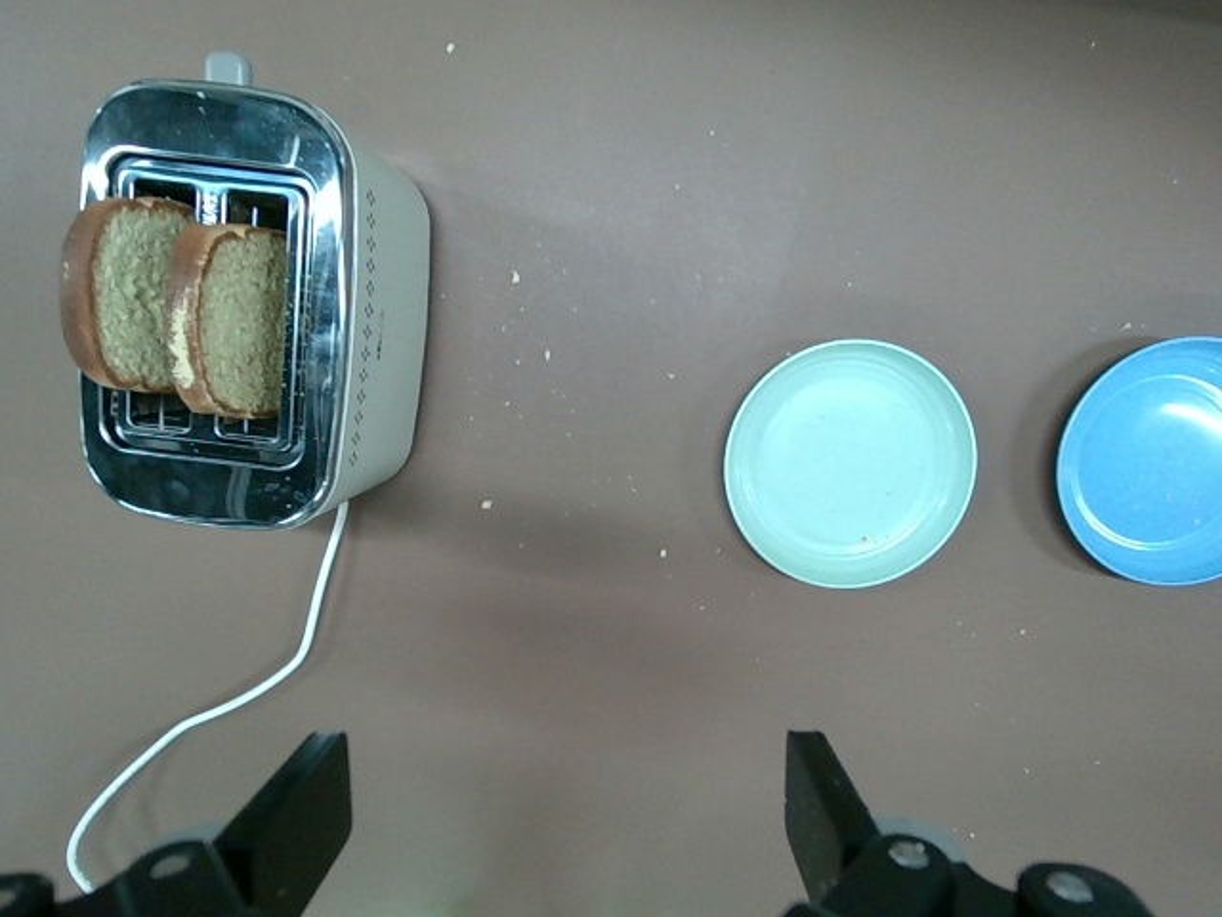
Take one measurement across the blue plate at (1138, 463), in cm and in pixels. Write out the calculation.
Actual size ~ 18.3 cm
Edges: (1139, 352), (1139, 579)
Apparent size = 579 - 352 = 227 px
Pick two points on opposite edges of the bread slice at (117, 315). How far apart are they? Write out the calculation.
Actual size ~ 9.8 cm
Edges: (110, 386), (130, 199)
Apparent size = sqrt((130 - 110)**2 + (386 - 199)**2) = 188 px
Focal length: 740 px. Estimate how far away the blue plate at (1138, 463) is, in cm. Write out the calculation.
Depth = focal length * actual size / apparent size = 740 * 18.3 / 227 = 59.7 cm
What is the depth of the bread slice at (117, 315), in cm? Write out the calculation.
Depth = focal length * actual size / apparent size = 740 * 9.8 / 188 = 38.6 cm
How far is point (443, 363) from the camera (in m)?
0.592
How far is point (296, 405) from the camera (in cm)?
42.2
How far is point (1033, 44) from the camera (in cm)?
54.7
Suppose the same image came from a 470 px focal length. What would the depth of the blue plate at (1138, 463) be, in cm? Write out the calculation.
Depth = focal length * actual size / apparent size = 470 * 18.3 / 227 = 37.9 cm
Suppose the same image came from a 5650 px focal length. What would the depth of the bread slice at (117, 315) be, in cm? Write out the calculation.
Depth = focal length * actual size / apparent size = 5650 * 9.8 / 188 = 294.5 cm
